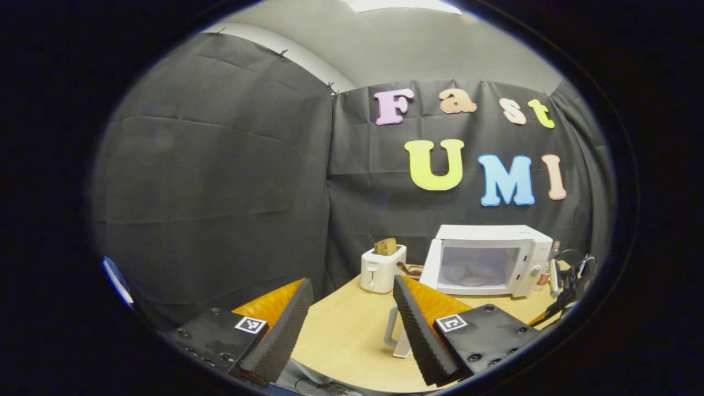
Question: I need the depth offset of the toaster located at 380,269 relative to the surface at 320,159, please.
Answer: about -448 millimetres

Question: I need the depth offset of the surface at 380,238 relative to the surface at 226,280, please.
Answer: about 494 millimetres

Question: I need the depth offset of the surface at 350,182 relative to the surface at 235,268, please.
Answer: about 525 millimetres

